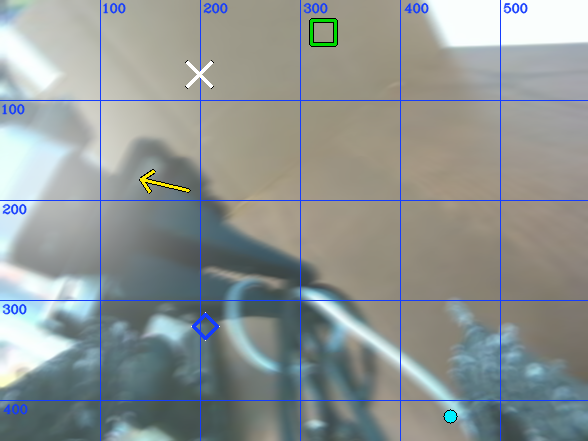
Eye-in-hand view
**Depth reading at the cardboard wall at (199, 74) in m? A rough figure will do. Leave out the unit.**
0.86

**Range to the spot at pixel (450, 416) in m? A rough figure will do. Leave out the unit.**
0.34

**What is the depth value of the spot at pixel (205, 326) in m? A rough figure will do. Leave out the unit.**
0.65

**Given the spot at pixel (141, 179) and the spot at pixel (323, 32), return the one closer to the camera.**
spot at pixel (141, 179)

